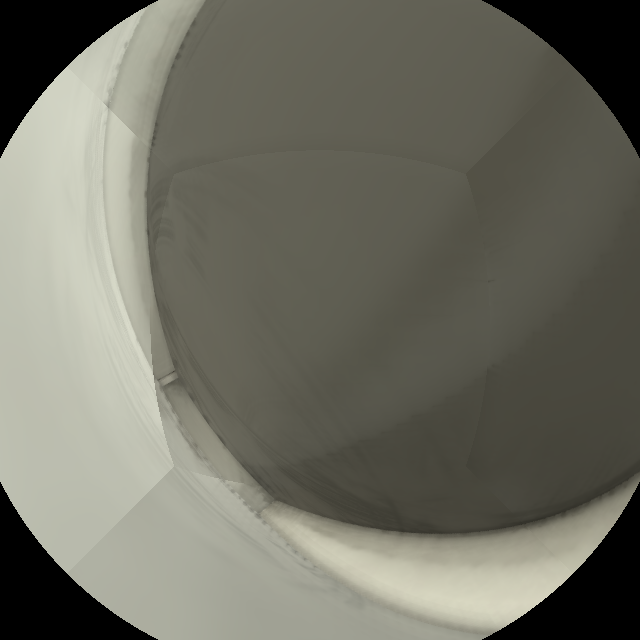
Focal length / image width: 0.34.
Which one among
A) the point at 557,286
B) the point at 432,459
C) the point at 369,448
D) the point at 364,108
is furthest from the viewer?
the point at 369,448

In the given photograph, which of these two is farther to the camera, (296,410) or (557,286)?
(296,410)

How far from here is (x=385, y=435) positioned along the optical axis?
183mm

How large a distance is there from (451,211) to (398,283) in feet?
0.180

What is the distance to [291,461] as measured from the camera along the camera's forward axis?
1.292 feet

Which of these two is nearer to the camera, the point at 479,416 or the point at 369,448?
the point at 479,416

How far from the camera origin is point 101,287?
159 millimetres

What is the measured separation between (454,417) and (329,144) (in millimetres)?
215

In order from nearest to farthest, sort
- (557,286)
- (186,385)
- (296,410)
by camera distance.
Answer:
(557,286), (296,410), (186,385)

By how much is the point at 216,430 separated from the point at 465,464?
1.287 m

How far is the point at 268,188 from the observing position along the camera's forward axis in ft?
0.524

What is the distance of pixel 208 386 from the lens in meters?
0.602

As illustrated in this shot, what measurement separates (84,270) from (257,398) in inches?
12.50

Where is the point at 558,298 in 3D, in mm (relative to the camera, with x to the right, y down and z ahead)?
(126, -11, 63)

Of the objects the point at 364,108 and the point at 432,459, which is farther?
the point at 432,459

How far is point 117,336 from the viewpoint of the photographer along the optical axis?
0.182m

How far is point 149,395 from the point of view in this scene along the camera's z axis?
25.2cm

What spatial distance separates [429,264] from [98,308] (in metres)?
0.254

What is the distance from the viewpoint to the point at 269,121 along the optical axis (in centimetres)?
12.8

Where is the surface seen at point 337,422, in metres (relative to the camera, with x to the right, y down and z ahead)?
(0.020, 0.115, 0.223)

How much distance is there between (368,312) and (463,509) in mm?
276

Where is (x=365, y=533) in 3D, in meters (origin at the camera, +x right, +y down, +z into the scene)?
(0.107, 0.503, 0.323)

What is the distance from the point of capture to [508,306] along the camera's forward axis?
0.283 feet
